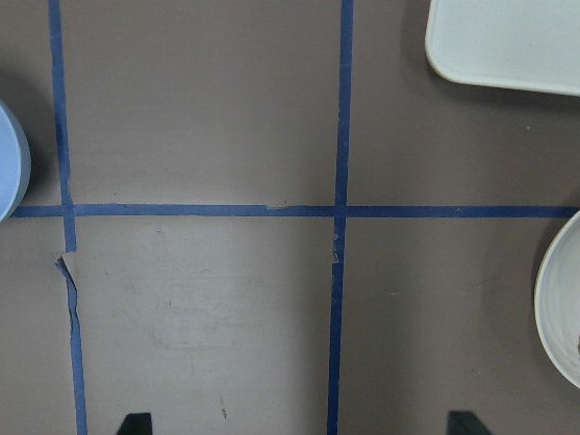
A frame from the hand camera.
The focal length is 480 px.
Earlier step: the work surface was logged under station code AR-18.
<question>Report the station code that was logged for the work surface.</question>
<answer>Station code AR-18</answer>
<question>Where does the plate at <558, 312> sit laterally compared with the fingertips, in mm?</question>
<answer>249 right</answer>
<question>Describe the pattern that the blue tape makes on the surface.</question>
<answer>The blue strips cross each other to form a grid of rectangular sections.</answer>
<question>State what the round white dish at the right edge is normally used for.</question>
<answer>It is normally used for holding or serving food.</answer>
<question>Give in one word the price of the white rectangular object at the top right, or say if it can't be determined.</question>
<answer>Unknown</answer>
